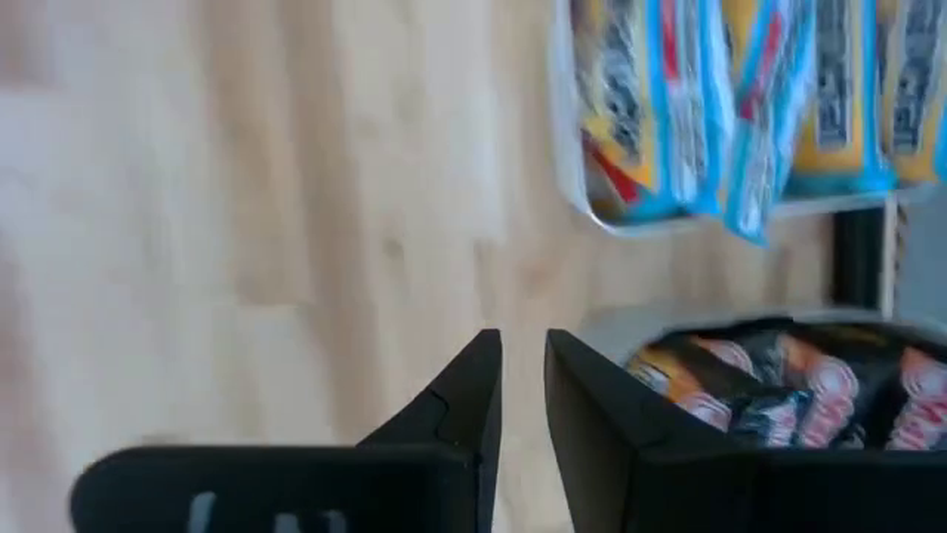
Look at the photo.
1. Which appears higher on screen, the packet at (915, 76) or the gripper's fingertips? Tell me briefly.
The packet at (915, 76) is higher in the image.
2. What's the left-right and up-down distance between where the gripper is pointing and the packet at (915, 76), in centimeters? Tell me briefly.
Move 19.5 centimetres to the right and 6.2 centimetres up to align with the packet at (915, 76).
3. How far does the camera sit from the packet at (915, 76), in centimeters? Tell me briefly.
Approximately 22.4 centimetres.
